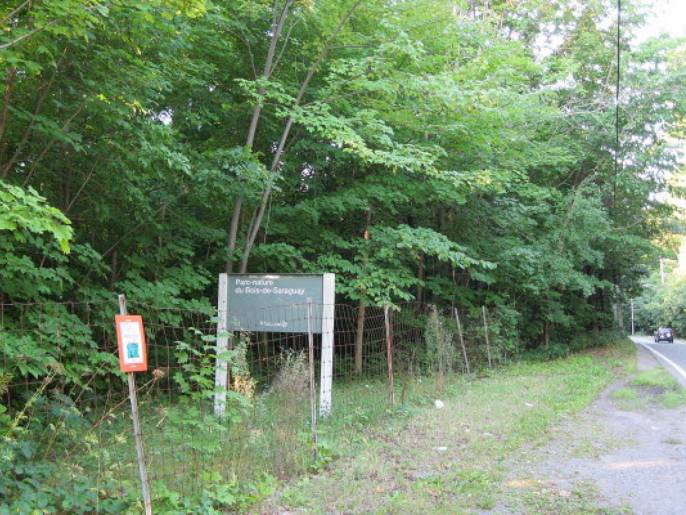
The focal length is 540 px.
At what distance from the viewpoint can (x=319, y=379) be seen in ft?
26.0

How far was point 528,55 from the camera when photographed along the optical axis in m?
15.3

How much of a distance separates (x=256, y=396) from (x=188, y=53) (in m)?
5.77

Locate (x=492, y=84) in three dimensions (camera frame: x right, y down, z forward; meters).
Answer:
(3.04, -3.53, 10.96)

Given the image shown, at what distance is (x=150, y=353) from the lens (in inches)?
349

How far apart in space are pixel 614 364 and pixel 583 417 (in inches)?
344

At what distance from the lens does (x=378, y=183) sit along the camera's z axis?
38.9 ft

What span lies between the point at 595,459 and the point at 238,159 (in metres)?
6.25

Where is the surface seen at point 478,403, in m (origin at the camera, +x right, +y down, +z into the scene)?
(2.23, 2.41, 8.89)

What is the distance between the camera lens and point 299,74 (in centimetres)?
1064

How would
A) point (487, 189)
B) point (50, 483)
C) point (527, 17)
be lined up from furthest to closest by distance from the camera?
point (527, 17) > point (487, 189) > point (50, 483)

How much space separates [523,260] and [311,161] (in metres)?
6.83

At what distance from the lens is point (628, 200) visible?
20.3 meters

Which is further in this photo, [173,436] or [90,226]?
[90,226]

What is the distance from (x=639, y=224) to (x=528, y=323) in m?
5.75

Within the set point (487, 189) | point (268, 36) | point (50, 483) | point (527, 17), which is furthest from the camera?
point (527, 17)

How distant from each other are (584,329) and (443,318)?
14613 millimetres

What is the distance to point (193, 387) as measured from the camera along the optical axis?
5995 mm

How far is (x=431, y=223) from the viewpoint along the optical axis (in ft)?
49.1

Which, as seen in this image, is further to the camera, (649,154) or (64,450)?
(649,154)

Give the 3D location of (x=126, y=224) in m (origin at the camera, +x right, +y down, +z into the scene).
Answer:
(-3.33, -0.51, 8.30)

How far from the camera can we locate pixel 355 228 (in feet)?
42.8

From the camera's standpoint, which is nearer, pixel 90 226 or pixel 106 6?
pixel 106 6
